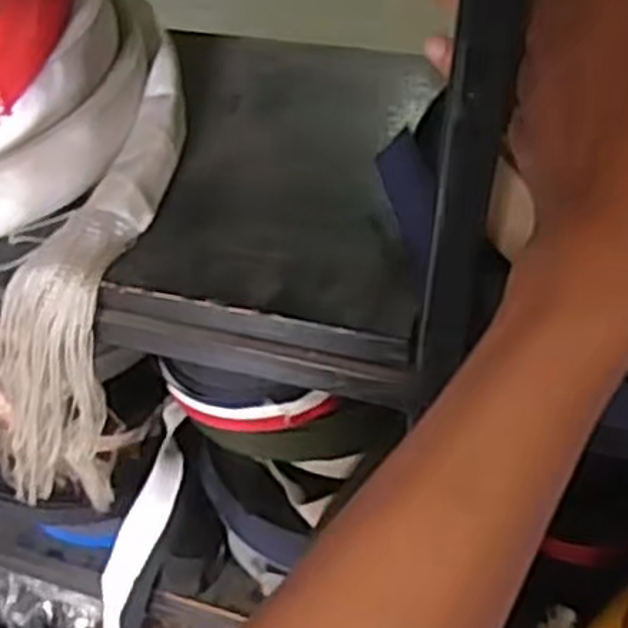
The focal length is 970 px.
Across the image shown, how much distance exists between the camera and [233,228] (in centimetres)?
47.5

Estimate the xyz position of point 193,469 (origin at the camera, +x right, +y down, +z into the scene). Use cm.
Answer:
(-7.7, 9.8, 60.9)

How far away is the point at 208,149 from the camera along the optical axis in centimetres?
51.5

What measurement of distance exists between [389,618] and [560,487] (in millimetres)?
60

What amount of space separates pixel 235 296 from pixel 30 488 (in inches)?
7.06

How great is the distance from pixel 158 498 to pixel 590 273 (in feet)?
1.307

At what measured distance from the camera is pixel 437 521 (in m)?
0.264

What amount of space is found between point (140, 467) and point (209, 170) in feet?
0.676

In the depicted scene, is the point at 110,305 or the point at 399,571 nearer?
the point at 399,571

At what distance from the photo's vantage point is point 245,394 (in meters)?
0.491

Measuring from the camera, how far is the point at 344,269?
0.455 metres

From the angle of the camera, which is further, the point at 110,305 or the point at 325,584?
the point at 110,305

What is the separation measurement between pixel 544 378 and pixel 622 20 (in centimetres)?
10.7

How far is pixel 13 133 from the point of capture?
433mm

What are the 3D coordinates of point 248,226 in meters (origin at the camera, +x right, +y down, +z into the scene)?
(-0.033, -0.043, 0.478)

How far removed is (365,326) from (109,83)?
191 mm

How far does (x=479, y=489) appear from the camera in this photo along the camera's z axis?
0.864ft

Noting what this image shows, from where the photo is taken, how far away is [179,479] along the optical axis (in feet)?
1.994

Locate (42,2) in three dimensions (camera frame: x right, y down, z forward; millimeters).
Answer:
(-127, -146, 436)

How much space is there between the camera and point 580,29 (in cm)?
30.4
